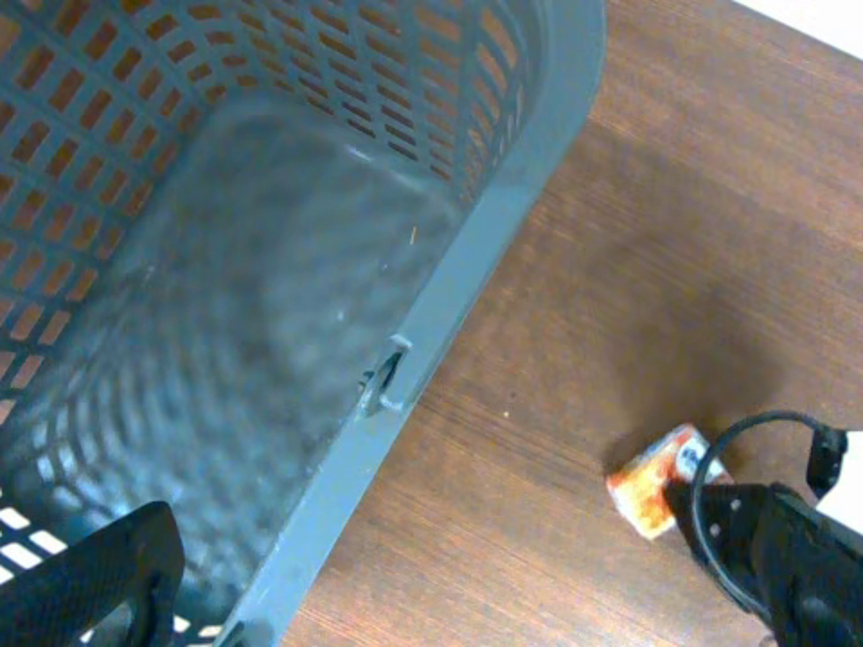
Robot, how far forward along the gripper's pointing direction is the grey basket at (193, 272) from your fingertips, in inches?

Around 13.6 inches to go.

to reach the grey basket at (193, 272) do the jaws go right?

no

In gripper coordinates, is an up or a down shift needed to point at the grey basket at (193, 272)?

Shift down.

